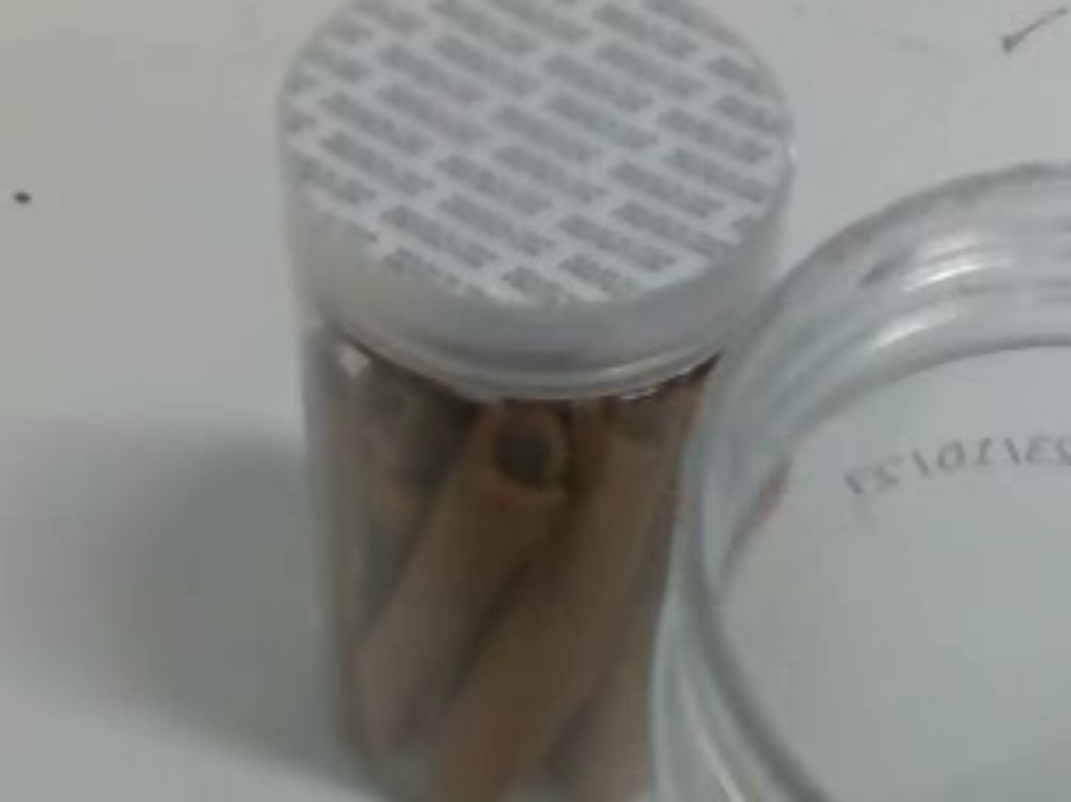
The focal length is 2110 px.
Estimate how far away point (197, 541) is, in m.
0.369
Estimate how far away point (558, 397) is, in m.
0.257
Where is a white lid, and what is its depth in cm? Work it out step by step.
Location: (533, 155)
Endpoints: (288, 178), (789, 178)
Span in pixels = 789 − 288 = 501 px
Physical span ≈ 6.0 cm
Distance = focal length × physical span / span in pixels = 2110 × 6.0 / 501 = 25.3 cm
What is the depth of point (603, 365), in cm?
25.3
